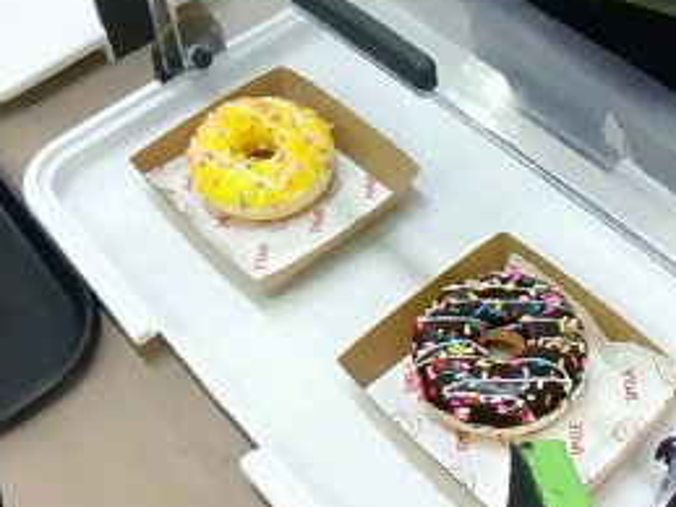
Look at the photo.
[INFO] point (484,105) camera depth: 38.7 cm.
[INFO] point (251,320) vs point (22,152) nearer camera: Point (251,320).
[INFO] Euclidean point (358,220)–point (69,317): 18.8 cm.
[INFO] point (358,220) camera depth: 56.7 cm.
[INFO] camera range to point (505,40): 42.9 cm.
[INFO] measured distance point (22,152) to point (484,105): 40.1 cm.
[INFO] point (69,317) range from camera: 56.9 cm.
